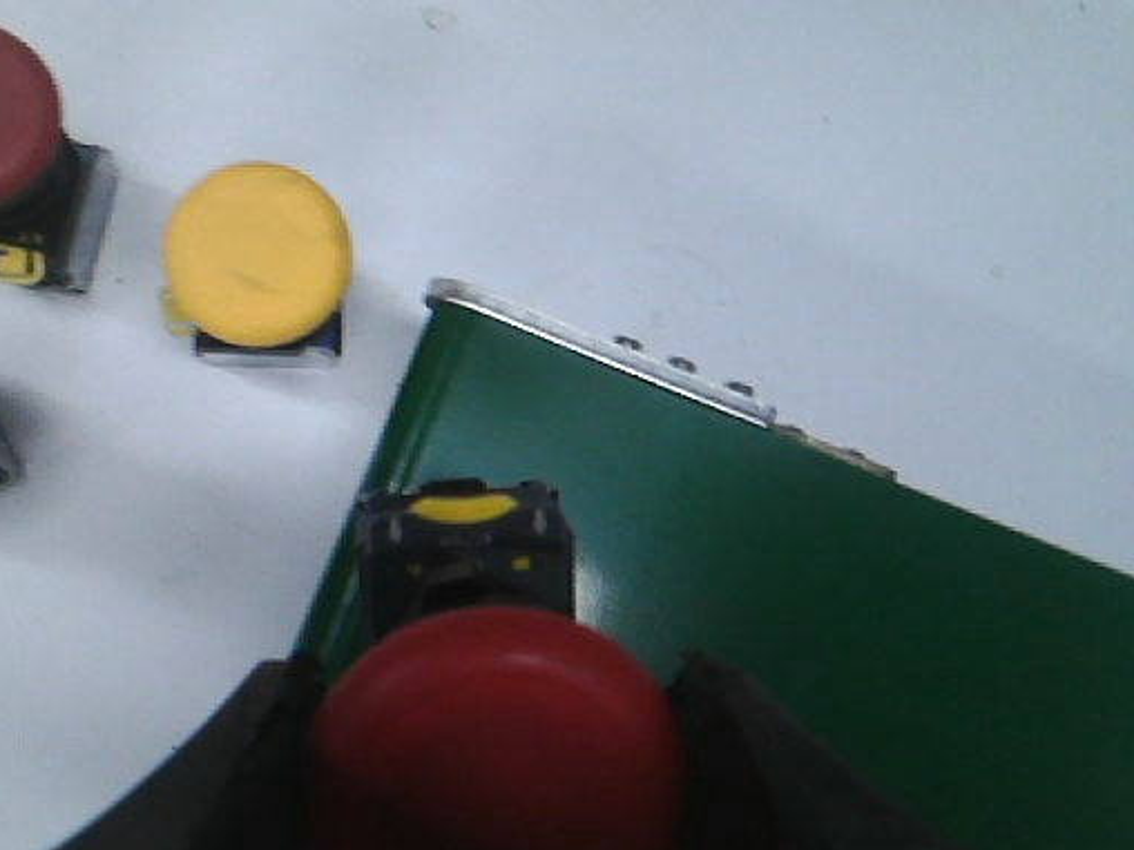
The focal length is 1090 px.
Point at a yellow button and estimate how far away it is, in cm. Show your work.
Pixel: (257, 239)
Endpoints: (166, 254), (351, 254)
Apparent span = 351 - 166 = 185 px
Actual span ≈ 3.7 cm
Distance = focal length * actual span / apparent span = 1090 * 3.7 / 185 = 21.8 cm
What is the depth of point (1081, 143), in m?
0.338
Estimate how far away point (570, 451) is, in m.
0.237
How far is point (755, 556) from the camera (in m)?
0.242
